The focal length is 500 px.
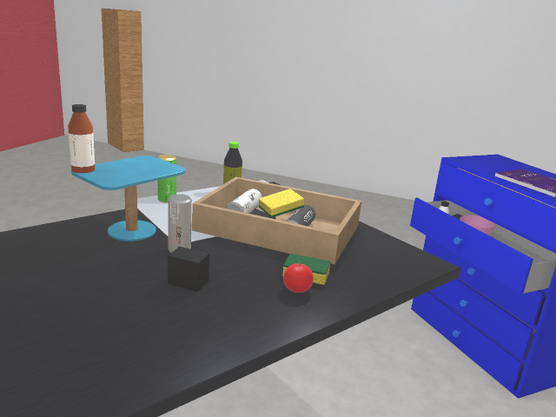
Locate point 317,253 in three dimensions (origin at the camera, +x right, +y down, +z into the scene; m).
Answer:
(0.093, 0.105, 1.176)

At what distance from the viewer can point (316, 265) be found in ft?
3.592

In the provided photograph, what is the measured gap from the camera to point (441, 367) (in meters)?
1.968

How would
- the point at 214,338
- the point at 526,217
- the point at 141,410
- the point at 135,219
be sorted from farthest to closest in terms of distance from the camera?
the point at 526,217 > the point at 135,219 > the point at 214,338 > the point at 141,410

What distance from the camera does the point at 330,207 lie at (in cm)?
139.6

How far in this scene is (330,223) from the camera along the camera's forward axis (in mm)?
1391

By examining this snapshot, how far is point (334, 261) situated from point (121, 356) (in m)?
0.542

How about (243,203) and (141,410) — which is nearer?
(141,410)

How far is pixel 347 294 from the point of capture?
104.8cm

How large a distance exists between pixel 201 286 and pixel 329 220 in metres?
0.506

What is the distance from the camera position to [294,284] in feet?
3.313

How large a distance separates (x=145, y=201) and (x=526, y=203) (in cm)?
126.6

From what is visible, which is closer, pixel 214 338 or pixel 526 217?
pixel 214 338

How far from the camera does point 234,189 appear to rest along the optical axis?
1.466m

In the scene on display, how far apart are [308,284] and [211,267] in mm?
233

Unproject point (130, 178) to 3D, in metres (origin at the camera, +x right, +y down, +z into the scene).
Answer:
(-0.336, -0.068, 1.132)

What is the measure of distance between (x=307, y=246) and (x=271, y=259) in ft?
0.294

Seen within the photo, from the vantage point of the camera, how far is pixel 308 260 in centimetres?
111.5

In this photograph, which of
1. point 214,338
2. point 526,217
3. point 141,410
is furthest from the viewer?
point 526,217

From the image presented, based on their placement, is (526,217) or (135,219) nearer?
(135,219)

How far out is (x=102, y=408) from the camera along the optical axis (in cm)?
70.1

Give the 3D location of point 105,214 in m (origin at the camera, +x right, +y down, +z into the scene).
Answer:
(-0.467, 0.015, 1.342)

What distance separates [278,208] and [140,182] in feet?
1.187
